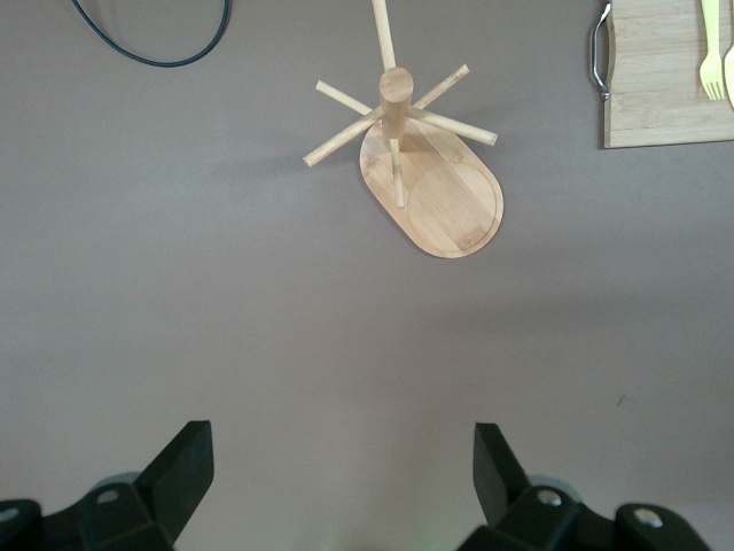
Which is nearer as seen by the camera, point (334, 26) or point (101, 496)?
point (101, 496)

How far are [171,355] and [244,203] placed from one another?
0.250m

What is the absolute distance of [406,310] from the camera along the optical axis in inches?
24.88

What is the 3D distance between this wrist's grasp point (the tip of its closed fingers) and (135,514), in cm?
8.0

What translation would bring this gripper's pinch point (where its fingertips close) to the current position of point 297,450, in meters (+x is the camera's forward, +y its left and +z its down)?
(0.506, 0.100, 0.195)

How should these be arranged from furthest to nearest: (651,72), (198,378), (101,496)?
(198,378) → (651,72) → (101,496)

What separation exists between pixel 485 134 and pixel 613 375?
0.468 meters

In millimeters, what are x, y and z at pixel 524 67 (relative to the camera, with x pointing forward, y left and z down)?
(576, -201, -278)

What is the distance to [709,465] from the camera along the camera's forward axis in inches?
25.78

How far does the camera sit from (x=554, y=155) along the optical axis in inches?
23.34

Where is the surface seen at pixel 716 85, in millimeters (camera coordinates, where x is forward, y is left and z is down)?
(554, -434, -245)

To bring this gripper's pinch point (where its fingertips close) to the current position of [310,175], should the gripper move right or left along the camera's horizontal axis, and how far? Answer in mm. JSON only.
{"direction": "left", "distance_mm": 72}

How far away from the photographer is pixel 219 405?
662mm

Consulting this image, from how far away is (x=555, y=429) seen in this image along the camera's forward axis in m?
0.653

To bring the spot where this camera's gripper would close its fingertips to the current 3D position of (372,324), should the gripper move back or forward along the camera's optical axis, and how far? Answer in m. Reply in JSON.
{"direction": "forward", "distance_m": 0.472}

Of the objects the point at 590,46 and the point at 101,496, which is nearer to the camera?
the point at 101,496

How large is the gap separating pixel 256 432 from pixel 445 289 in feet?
1.160

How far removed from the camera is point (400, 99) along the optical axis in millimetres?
313

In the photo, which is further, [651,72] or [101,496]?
[651,72]

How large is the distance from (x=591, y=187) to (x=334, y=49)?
1.276 ft

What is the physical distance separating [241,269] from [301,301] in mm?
96

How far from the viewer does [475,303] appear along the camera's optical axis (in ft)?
2.059

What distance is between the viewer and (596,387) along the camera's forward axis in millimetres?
642

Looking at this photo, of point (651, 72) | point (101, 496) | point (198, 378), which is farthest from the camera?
point (198, 378)

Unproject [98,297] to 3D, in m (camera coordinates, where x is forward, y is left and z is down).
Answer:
(0.641, 0.396, 0.025)

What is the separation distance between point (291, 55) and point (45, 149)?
36.6 cm

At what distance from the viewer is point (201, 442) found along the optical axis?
142 mm
